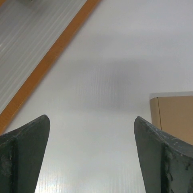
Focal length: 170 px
[INFO] distant one of the surface at column 78, row 148, the surface at column 8, row 168: the surface at column 78, row 148
[INFO] distant one of the surface at column 2, row 96, the surface at column 191, row 29: the surface at column 191, row 29
[INFO] range to the surface at column 62, row 78: 14 inches
[INFO] the surface at column 141, row 57 z distance from camera: 14 inches
[INFO] the surface at column 164, row 91 z distance from camera: 14 inches
[INFO] the surface at column 191, row 29 to the surface at column 2, row 96 dist: 17 inches
[INFO] distance from the surface at column 164, row 91 to the surface at column 8, row 168: 13 inches
